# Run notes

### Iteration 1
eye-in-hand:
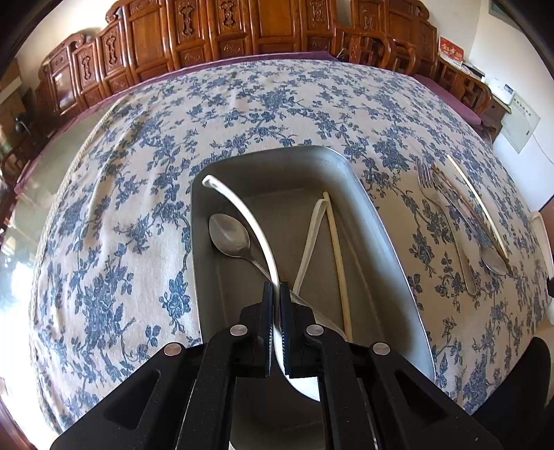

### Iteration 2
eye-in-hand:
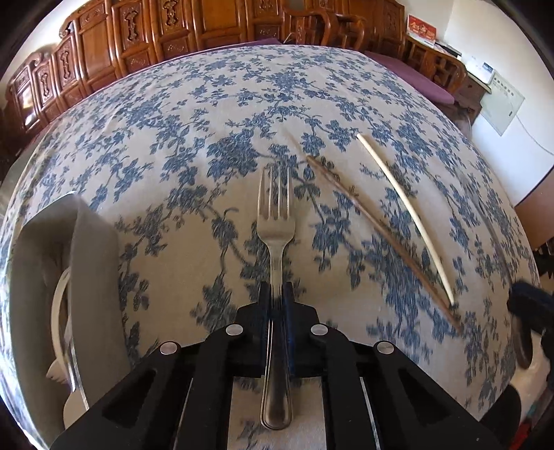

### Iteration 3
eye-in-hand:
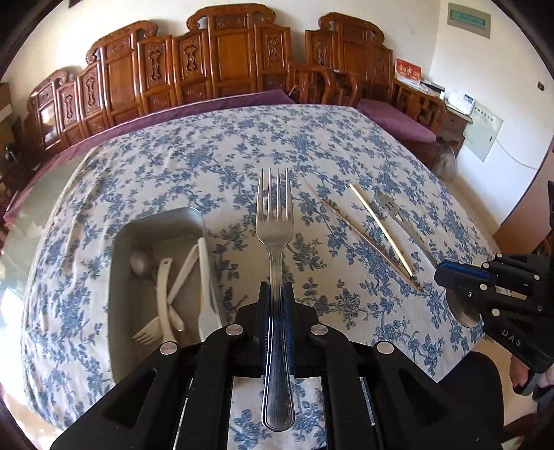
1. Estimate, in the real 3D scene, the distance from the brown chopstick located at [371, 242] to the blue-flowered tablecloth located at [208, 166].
32.0 cm
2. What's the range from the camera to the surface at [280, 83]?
107.3 cm
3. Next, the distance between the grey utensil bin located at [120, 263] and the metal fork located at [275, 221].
20.5 cm
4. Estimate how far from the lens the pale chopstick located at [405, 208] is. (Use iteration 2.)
16.7 cm
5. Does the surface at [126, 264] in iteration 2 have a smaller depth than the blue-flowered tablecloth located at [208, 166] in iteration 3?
Yes
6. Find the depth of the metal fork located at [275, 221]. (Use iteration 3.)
15.2 cm
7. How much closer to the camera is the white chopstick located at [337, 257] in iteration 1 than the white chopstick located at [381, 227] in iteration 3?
13.2 cm
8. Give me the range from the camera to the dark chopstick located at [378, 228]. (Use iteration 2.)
15.5 cm
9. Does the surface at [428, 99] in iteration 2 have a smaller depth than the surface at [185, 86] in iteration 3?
Yes
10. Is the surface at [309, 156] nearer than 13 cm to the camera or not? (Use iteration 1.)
No
